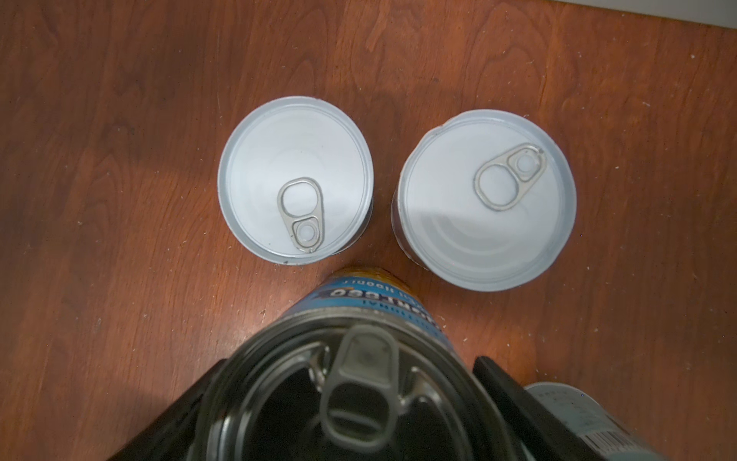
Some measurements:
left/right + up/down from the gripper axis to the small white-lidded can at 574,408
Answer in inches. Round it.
The sideways and vertical offset from the gripper's axis to the small white-lidded can at 574,408 is 5 in right and 2 in down.
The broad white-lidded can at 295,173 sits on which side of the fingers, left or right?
Left, judging by the image.
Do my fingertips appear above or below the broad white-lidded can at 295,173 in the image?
In the image, the fingertips are below the broad white-lidded can at 295,173.
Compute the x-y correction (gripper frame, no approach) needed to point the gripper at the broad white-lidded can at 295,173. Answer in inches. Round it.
It's 1 in left and 2 in up in the gripper's frame.
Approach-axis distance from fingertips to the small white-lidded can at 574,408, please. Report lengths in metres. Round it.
It's 0.02 m.
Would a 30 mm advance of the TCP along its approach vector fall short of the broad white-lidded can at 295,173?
yep
